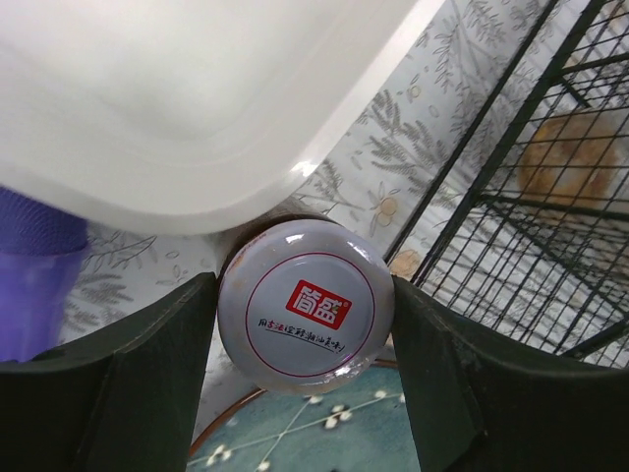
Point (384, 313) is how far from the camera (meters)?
0.132 meters
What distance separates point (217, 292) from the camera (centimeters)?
14.6 centimeters
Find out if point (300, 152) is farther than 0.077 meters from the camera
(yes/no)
yes
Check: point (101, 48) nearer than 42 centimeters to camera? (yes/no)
yes
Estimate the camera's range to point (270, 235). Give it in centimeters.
12.7 centimeters
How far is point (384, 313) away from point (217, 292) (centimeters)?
6.2 centimeters
